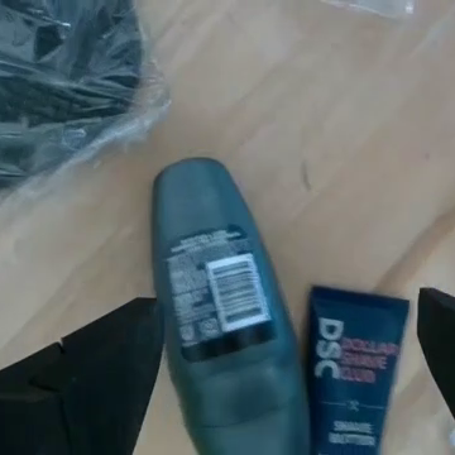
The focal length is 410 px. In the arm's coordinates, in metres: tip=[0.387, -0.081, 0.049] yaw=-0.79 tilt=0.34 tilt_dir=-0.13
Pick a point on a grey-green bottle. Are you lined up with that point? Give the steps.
Grey-green bottle: at (216, 315)
Spot straight below the gripper: (261, 279)
Gap right in the picture ≈ -0.016 m
Gap up in the picture ≈ -0.010 m
Picture right, in the arm's axes = (cos(yaw), sin(yaw)) = (cos(-0.79), sin(-0.79)) = (0.704, -0.710)
Picture up, in the arm's axes = (-sin(yaw), cos(yaw)) = (0.710, 0.704)
Move = gap right × picture right + gap up × picture up = -0.016 × (0.704, -0.710) + (-0.010) × (0.710, 0.704) = (-0.018, 0.004) m
Target = tip + move = (0.387, -0.081) + (-0.018, 0.004) = (0.369, -0.077) m
Distance to move = √((-0.018)² + 0.004²) = 0.018 m
Lined up (within 0.02 m)? 0.018 < 0.02, so yes
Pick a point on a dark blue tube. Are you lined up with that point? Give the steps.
Dark blue tube: at (357, 372)
Spot straight below the gripper: (261, 279)
Gap right in the picture ≈ 0.045 m
Gap up in the picture ≈ -0.046 m
Picture right, in the arm's axes = (cos(yaw), sin(yaw)) = (cos(-0.79), sin(-0.79)) = (0.704, -0.710)
Picture up, in the arm's axes = (-sin(yaw), cos(yaw)) = (0.710, 0.704)
Move = gap right × picture right + gap up × picture up = 0.045 × (0.704, -0.710) + (-0.046) × (0.710, 0.704) = (-0.001, -0.064) m
Target = tip + move = (0.387, -0.081) + (-0.001, -0.064) = (0.386, -0.145) m
Distance to move = √((-0.001)² + (-0.064)²) = 0.064 m
Lined up (within 0.02 m)? 0.064 ≥ 0.02, so no
